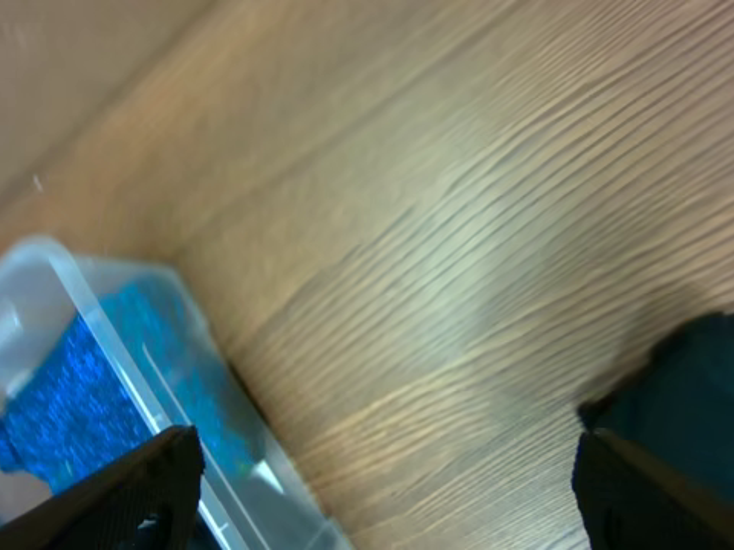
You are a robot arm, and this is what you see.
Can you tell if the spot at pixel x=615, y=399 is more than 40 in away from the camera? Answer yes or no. no
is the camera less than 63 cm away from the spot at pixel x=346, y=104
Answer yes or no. yes
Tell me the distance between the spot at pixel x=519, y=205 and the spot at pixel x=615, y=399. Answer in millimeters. around 166 mm
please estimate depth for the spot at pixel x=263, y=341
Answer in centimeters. around 45.3 cm
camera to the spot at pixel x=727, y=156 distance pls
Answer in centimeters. around 34.3 cm
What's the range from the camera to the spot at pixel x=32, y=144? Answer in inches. around 19.0 in
